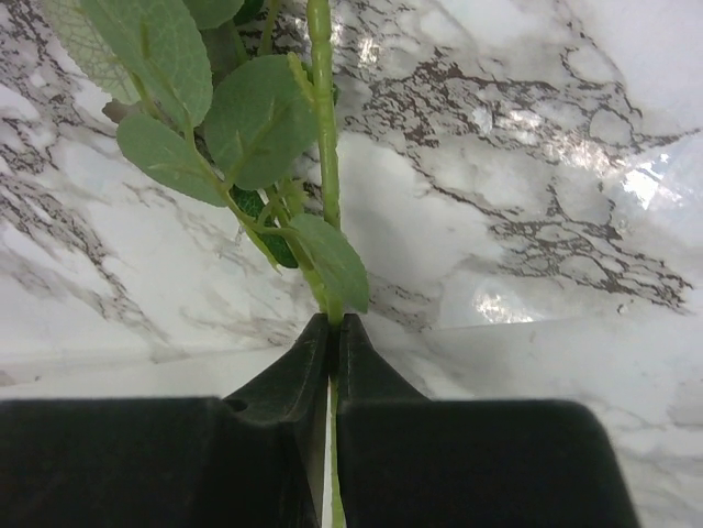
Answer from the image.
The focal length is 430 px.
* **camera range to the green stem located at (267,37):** 12.5 cm.
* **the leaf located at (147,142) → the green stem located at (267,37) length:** 4.6 cm.
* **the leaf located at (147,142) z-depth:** 11.7 cm.
